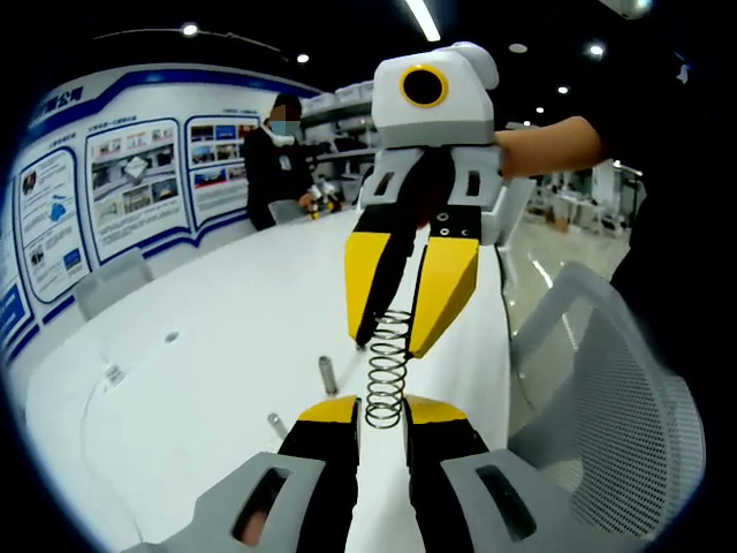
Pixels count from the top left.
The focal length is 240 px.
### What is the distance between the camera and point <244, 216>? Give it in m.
Approximately 2.28 meters

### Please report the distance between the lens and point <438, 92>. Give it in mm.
Approximately 103 millimeters

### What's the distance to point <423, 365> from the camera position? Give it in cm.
Approximately 32 centimeters

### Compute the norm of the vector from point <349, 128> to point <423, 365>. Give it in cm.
Approximately 395 centimeters

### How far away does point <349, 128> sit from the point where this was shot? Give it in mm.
Approximately 3300 millimeters

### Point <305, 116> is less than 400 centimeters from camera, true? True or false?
True

